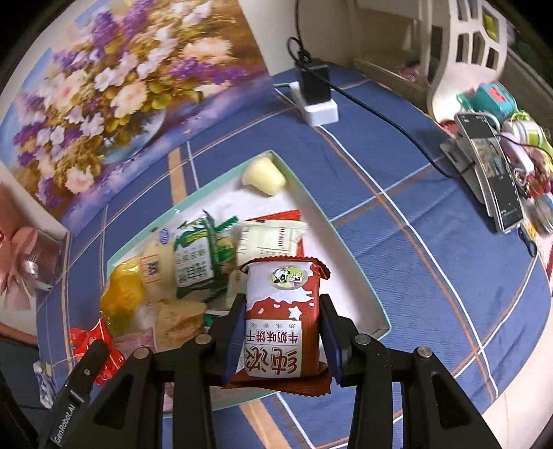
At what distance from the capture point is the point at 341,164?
0.798 feet

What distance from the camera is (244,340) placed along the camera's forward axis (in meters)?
0.098

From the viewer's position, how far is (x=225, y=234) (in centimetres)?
21.7

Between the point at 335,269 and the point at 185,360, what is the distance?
161mm

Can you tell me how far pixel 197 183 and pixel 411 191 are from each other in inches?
11.30

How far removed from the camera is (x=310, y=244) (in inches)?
8.38

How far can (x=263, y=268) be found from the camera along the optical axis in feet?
0.376

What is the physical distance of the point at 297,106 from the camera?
0.305 meters

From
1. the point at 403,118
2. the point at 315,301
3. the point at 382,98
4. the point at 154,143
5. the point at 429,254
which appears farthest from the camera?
the point at 154,143

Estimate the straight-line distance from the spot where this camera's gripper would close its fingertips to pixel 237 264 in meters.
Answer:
0.065

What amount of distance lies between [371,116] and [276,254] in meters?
0.268

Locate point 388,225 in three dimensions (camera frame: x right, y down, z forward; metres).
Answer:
(0.114, -0.019, 0.202)

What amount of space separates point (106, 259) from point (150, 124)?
25.6 cm

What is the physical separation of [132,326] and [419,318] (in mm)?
329

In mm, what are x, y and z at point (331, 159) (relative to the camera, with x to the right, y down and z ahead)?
(66, -106, 249)

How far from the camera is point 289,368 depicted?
91 millimetres

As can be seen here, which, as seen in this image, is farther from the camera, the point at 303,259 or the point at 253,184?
the point at 253,184

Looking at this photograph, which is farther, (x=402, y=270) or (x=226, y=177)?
(x=226, y=177)

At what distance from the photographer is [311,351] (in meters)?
0.093

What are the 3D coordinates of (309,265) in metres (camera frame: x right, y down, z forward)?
(0.016, 0.012, 0.112)

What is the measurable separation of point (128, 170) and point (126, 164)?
1.4 cm

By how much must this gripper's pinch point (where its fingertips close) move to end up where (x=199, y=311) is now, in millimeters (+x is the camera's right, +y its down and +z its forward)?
(-74, 25, 47)

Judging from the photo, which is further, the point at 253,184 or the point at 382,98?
the point at 382,98

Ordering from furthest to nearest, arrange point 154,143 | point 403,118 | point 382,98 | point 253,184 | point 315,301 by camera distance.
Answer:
point 154,143, point 382,98, point 403,118, point 253,184, point 315,301

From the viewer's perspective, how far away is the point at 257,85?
310 millimetres

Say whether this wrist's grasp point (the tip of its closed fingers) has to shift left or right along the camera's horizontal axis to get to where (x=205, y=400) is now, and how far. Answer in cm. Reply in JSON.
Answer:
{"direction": "left", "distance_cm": 2.3}

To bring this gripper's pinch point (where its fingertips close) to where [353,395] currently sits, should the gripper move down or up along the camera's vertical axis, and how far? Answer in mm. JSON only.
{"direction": "down", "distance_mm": 104}
